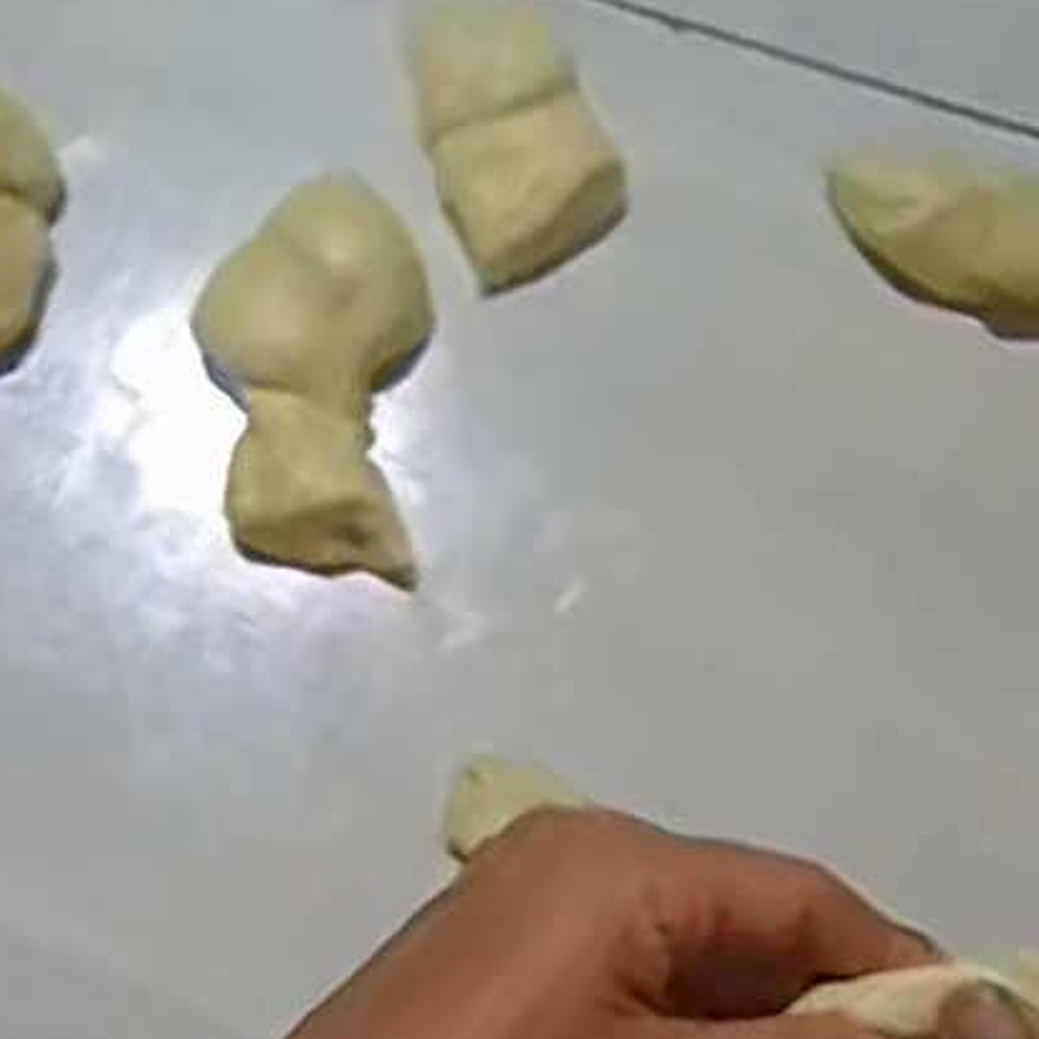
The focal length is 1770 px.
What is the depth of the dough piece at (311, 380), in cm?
46.5
